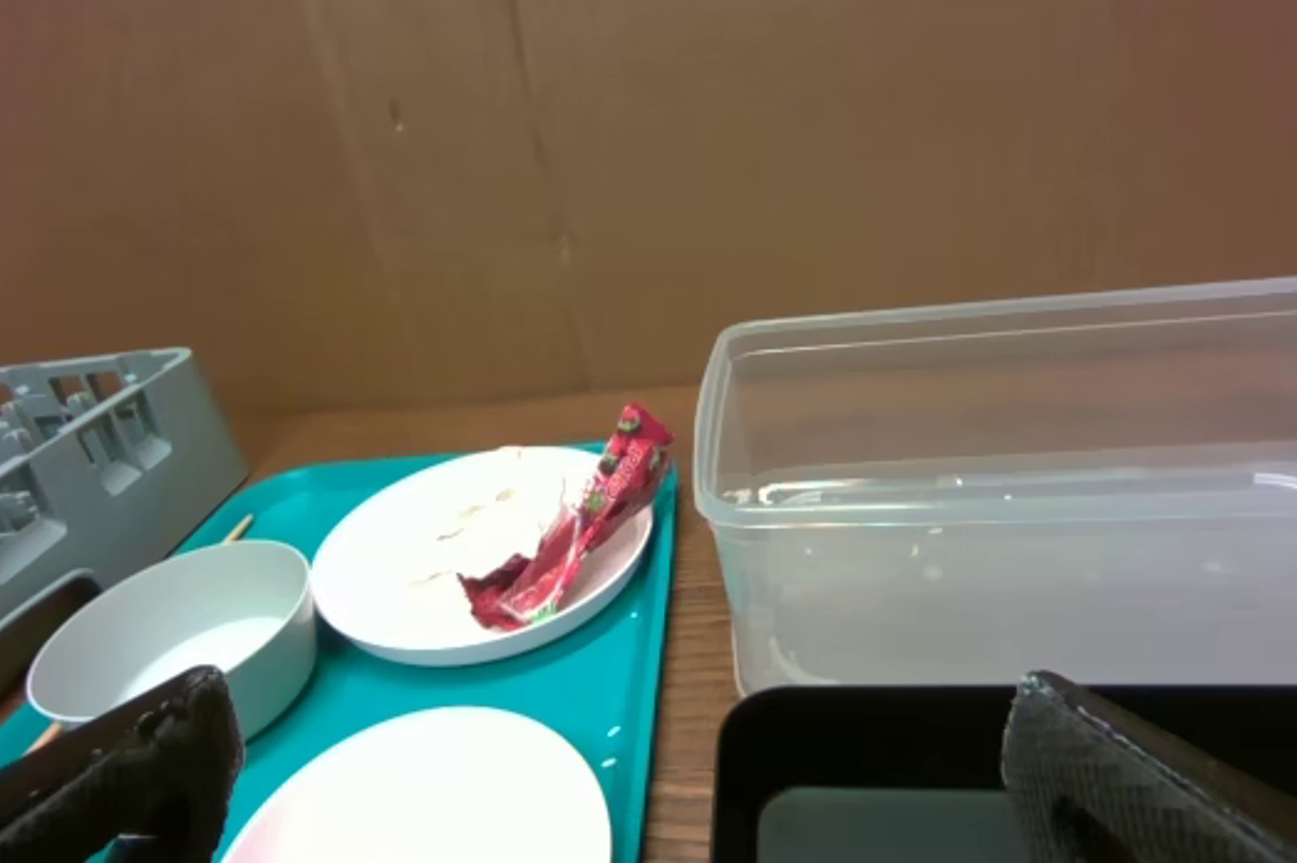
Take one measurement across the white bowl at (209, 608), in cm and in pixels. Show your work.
Actual size ≈ 12.0 cm
Edges: (48, 639), (313, 639)
Size in the image = 313 − 48 = 265 px
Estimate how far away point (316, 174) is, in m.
0.61
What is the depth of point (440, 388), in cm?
67.9
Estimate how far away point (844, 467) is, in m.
0.47
